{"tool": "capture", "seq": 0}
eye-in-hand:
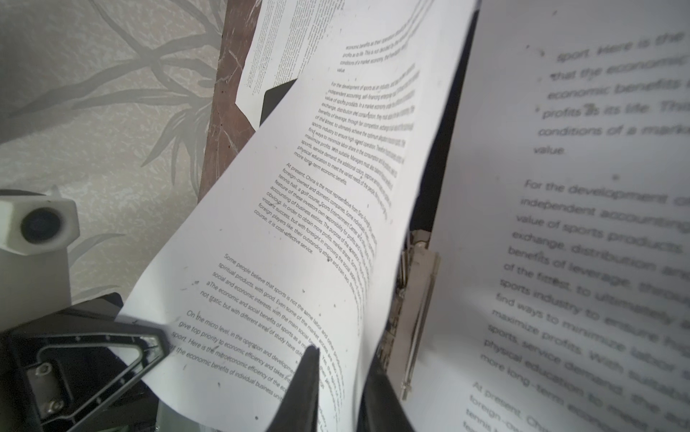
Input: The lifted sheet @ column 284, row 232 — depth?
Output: 15.0 cm
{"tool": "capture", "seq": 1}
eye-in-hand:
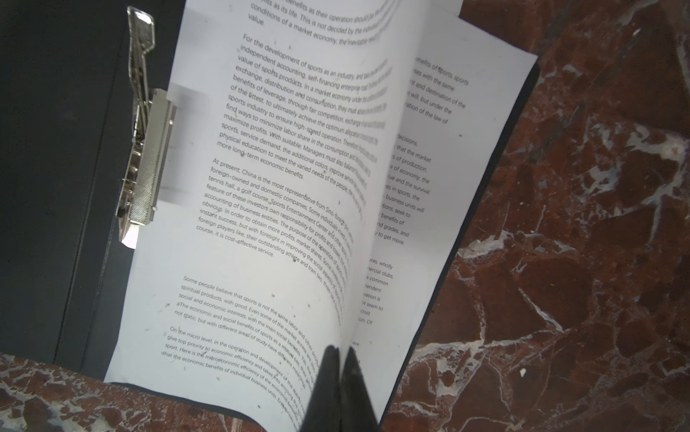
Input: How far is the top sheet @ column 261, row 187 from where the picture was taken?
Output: 16.5 cm
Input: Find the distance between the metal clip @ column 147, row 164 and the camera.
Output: 13.7 cm
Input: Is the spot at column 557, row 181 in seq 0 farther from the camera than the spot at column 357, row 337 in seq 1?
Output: no
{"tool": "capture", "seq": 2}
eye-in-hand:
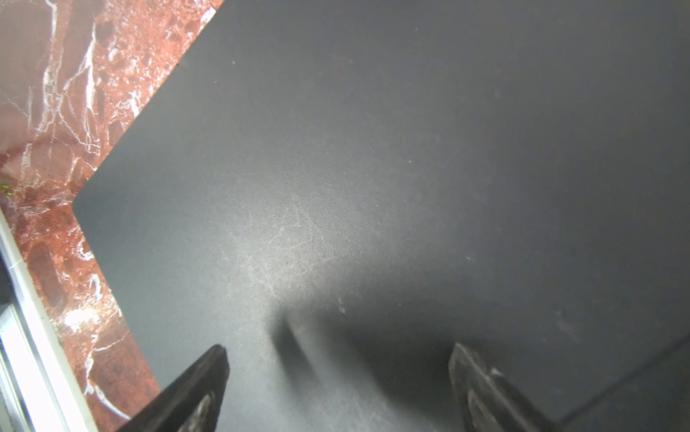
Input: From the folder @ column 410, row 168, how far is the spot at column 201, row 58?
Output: 12.8 cm
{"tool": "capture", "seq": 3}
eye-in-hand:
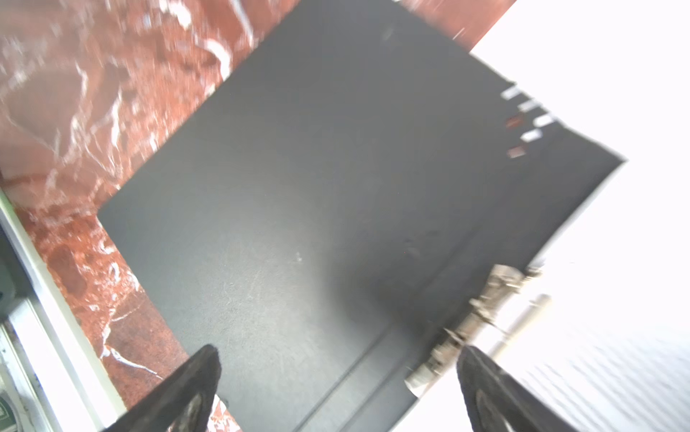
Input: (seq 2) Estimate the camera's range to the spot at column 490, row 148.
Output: 9.4 cm
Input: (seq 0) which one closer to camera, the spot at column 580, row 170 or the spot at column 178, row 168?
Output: the spot at column 580, row 170
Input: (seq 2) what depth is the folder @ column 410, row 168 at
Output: 10.2 cm
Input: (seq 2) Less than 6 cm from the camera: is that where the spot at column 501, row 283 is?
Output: no
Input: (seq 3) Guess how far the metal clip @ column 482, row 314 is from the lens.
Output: 15.4 cm
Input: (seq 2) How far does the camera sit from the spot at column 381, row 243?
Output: 10.4 cm
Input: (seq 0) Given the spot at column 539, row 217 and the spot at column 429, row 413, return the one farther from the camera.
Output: the spot at column 429, row 413
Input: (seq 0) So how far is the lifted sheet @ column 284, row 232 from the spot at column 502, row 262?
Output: 11.3 cm
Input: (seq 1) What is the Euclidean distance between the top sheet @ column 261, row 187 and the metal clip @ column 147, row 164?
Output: 6.3 cm
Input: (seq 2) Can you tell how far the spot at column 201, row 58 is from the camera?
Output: 13.6 cm
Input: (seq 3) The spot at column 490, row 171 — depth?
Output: 17.5 cm
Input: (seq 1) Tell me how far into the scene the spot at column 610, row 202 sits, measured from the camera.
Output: 18.6 cm
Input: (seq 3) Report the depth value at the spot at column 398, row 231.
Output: 17.7 cm
